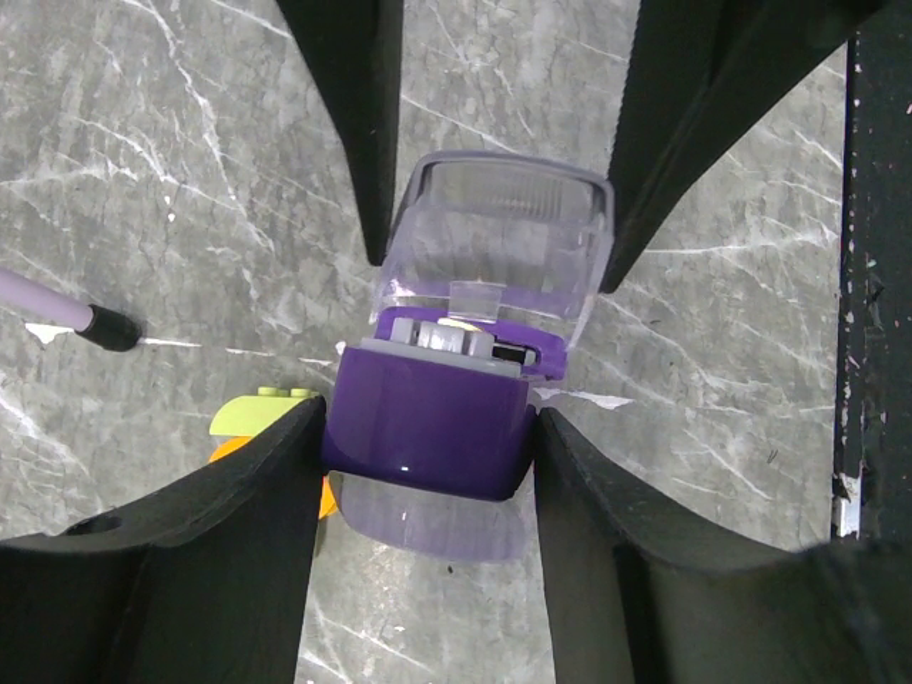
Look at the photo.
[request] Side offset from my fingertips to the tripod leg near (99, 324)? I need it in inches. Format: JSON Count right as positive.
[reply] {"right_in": -6.8}
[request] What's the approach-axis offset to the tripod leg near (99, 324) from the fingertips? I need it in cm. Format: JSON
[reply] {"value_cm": 11.7}
